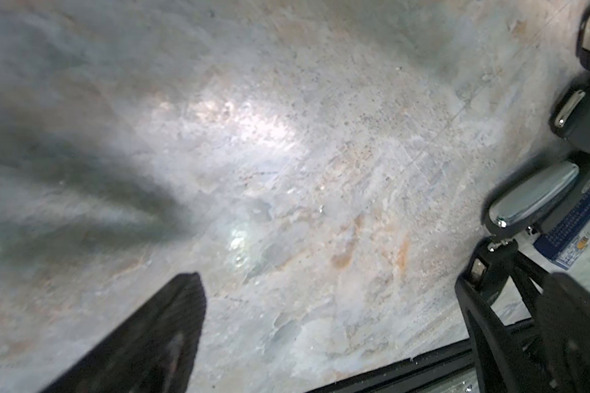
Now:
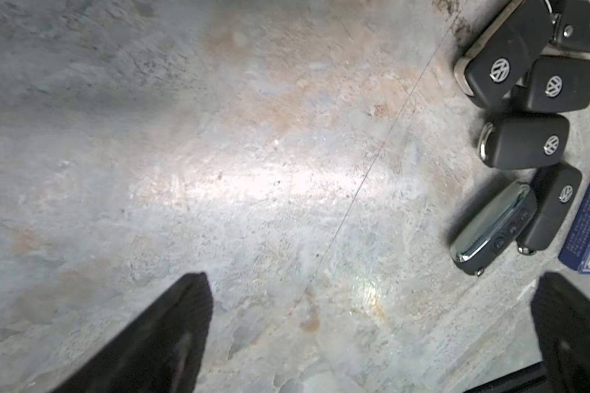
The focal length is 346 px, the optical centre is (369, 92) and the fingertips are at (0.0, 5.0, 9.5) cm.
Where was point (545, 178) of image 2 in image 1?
[585, 165]
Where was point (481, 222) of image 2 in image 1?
[525, 192]
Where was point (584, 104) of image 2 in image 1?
out of view
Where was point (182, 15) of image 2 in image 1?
out of view
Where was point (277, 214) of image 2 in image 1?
[378, 110]
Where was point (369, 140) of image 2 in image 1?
[492, 60]
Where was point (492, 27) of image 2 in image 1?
out of view
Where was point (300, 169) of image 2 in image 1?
[425, 62]
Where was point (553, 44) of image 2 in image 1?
out of view
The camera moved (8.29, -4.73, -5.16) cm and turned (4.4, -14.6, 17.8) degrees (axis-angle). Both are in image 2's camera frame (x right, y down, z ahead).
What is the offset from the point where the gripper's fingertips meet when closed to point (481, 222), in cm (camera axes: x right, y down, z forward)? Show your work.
Match in image 1: (525, 192)
Lens distortion: small
With the camera's turn undone = (525, 192) rotated by (-4.4, 14.6, -17.8) degrees = (687, 163)
Disparity in x = 687 - 481 = 206 px
Pixels from centre = 687 - 369 = 318 px
Depth = (focal length · move right - pixels from centre · move ahead) / disparity = (346 · 8.29 - 318 · (-5.16)) / 206 = (2868.34 - (-1640.88)) / 206 = 4509.22 / 206 = 21.9 cm
Right of the camera ≈ 7.1 cm
Down from the camera ≈ 7.8 cm
From the fingertips = (right, down, depth) - fingertips = (7.1, 7.8, 21.9) - (0.0, 5.0, 9.5) = (7.1, 2.8, 12.4) cm
Between the fingers? no
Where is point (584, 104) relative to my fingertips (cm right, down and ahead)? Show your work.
Match in image 1: out of view, so can't triangulate
Depth by eye ≈ 22.9 cm
Right of the camera = (x - centre x) · depth / focal length = (584 - 369) · 22.9 / 346 = 14.2 cm
Down from the camera = (y - centre y) · depth / focal length = (104 - 92) · 22.9 / 346 = 0.8 cm
From the fingertips = (right, down, depth) - fingertips = (14.2, 0.8, 22.9) - (0.0, 5.0, 9.5) = (14.2, -4.2, 13.4) cm
Between the fingers? no
